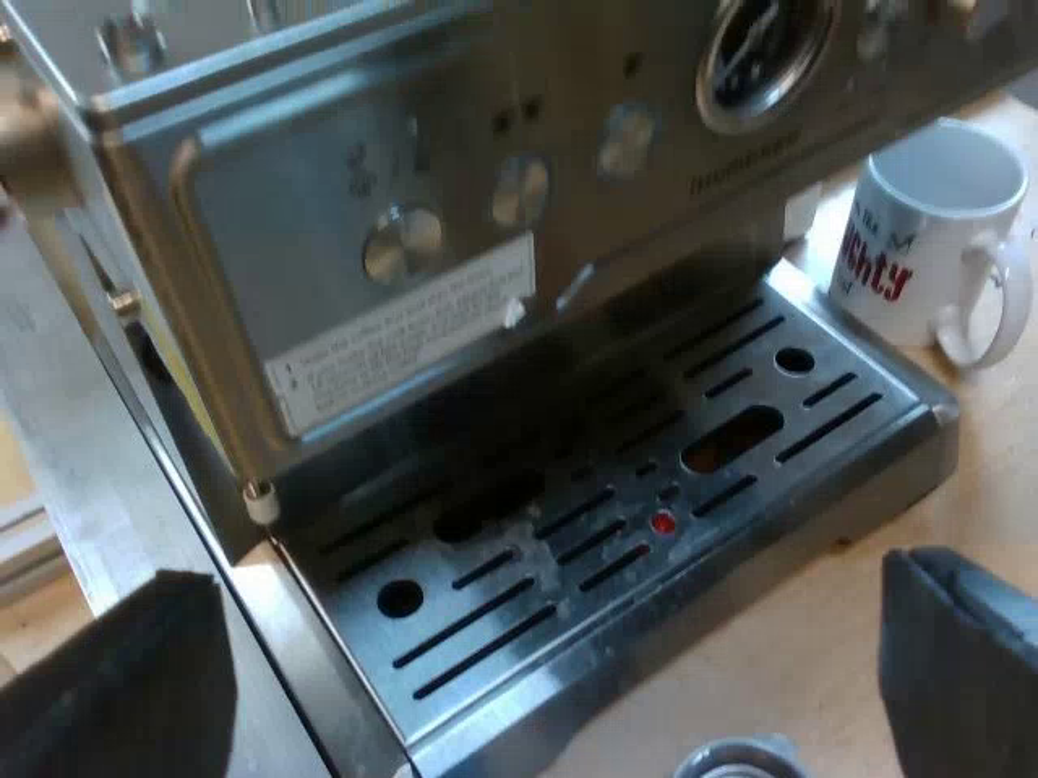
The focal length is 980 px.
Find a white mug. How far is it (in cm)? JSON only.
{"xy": [926, 227], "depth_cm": 49.7}
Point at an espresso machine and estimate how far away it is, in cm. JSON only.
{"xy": [488, 213], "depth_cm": 21.5}
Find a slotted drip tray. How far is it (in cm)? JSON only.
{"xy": [813, 406], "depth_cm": 46.2}
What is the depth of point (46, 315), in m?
0.527
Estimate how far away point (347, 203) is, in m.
0.189
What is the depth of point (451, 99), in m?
0.188
